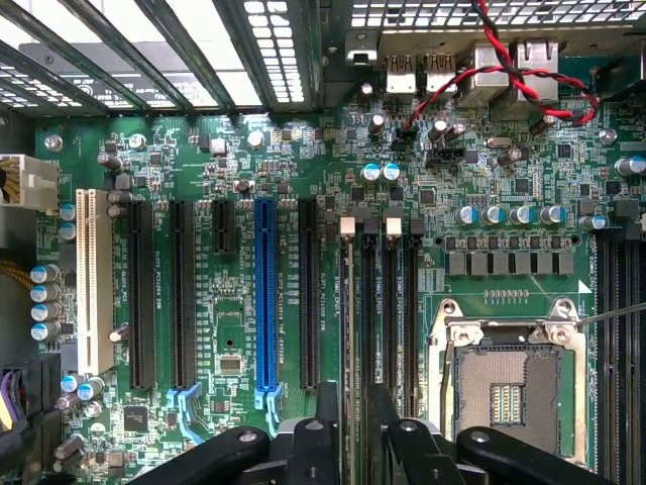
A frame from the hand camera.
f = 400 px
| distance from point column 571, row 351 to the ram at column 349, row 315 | 11.1 centimeters |
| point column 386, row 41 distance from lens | 16.3 centimeters |
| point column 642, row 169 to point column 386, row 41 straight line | 13.4 centimeters |
